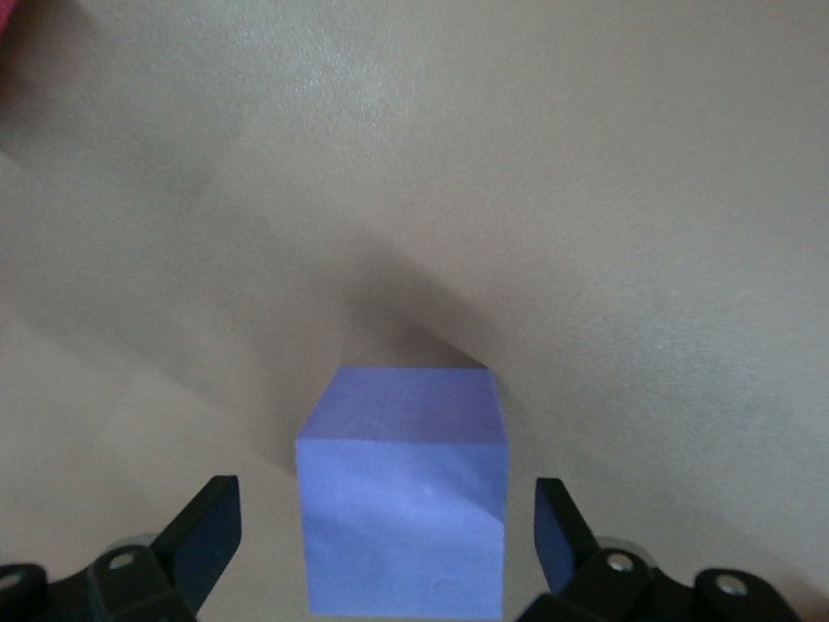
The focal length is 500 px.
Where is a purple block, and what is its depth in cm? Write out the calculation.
Position in the image: (404, 459)
Edge pixels: (301, 491), (506, 494)
Apparent span = sqrt((506 - 301)^2 + (494 - 491)^2) = 205 px
Real span ≈ 5.8 cm
Distance from the camera = focal length * real span / apparent span = 500 * 5.8 / 205 = 14.1 cm
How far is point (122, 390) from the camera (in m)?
0.207
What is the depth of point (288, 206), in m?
0.185
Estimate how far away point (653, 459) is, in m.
0.200
